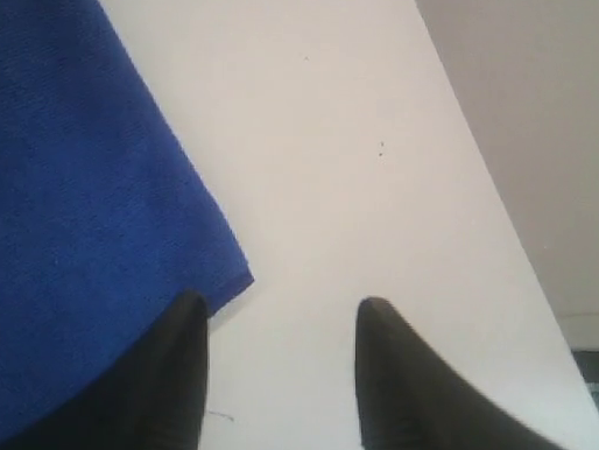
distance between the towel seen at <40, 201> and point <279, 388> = 12 centimetres.
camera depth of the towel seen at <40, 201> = 16 centimetres.
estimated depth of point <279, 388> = 23 centimetres.
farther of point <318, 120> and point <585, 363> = Point <585, 363>.
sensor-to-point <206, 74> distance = 23 centimetres.
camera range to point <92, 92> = 18 centimetres.
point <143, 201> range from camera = 19 centimetres.
